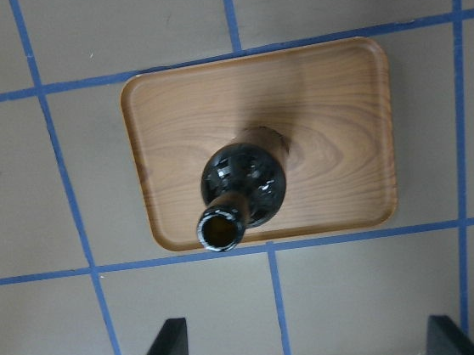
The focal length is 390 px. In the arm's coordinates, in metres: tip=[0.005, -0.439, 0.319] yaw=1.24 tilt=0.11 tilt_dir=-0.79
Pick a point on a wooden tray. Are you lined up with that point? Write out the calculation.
Wooden tray: pixel (321, 94)
Going straight down, the gripper lands at: (299, 175)
Offset right in the picture ≈ 0.027 m
Offset up in the picture ≈ 0.097 m
Picture right, in the arm's axes = (cos(yaw), sin(yaw)) = (cos(1.24), sin(1.24)) = (0.325, 0.946)
Picture up, in the arm's axes = (-sin(yaw), cos(yaw)) = (-0.946, 0.325)
Move = offset right × picture right + offset up × picture up = 0.027 × (0.325, 0.946) + 0.097 × (-0.946, 0.325) = (-0.083, 0.057) m
Goal = tip + move = (0.005, -0.439) + (-0.083, 0.057) = (-0.078, -0.382) m
Distance to move = √((-0.083)² + 0.057²) = 0.101 m
Lined up (within 0.02 m)? 0.101 ≥ 0.02, so no
